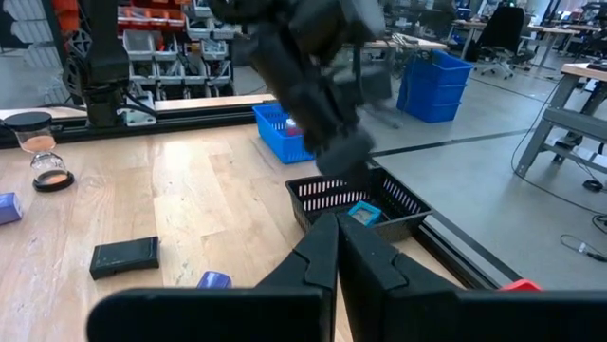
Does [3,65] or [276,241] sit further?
[3,65]

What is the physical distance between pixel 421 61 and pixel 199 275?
306.9 centimetres

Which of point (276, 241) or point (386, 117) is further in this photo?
point (386, 117)

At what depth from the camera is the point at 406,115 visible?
10.455 ft

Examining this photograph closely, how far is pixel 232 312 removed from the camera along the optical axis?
35mm

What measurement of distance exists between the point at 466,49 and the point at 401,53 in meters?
2.874

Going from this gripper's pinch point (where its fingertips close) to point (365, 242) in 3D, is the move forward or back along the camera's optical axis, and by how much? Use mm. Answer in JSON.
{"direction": "back", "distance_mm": 29}

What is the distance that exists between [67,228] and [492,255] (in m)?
1.754

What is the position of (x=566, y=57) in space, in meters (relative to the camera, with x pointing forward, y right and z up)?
(4.848, 4.171, 1.851)

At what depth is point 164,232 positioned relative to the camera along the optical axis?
37.1 centimetres

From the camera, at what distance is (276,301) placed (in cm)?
3.5

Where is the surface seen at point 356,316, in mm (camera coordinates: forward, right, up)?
(78, 13, -37)

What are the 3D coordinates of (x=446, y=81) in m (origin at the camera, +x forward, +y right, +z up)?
(2.831, 1.307, 0.855)

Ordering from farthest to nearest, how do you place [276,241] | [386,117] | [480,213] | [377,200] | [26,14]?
[386,117], [26,14], [480,213], [377,200], [276,241]

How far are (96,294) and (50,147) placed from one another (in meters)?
0.233

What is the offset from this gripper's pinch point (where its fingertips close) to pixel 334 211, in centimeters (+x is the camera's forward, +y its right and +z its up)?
(31.9, 3.0, -3.4)

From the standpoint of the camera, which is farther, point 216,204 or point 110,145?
point 110,145

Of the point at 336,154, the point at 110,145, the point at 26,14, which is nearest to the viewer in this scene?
the point at 336,154

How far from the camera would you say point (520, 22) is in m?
4.522

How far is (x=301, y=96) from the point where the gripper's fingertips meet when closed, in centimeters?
21.8

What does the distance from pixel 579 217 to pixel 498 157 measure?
77.0 centimetres

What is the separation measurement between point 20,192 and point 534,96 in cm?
532.1

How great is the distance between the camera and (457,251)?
1.180ft

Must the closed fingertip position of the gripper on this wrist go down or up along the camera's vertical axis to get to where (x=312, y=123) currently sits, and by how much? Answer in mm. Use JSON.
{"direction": "up", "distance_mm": 68}

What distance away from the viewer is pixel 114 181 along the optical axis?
17.59 inches

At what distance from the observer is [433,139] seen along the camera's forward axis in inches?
107.44

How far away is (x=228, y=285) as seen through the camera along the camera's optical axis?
0.287m
